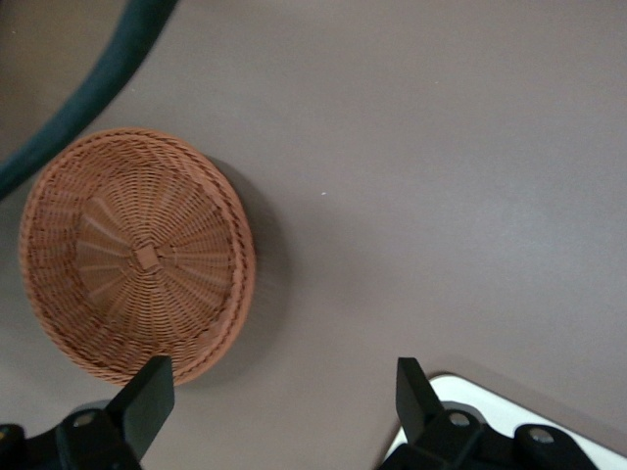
- the tray @ (509, 402) distance from lens: 0.41 meters.
- the point at (179, 364) camera distance: 0.43 meters.
- camera range to the basket @ (136, 254): 0.46 meters.
- depth of the point at (459, 404): 0.42 meters.
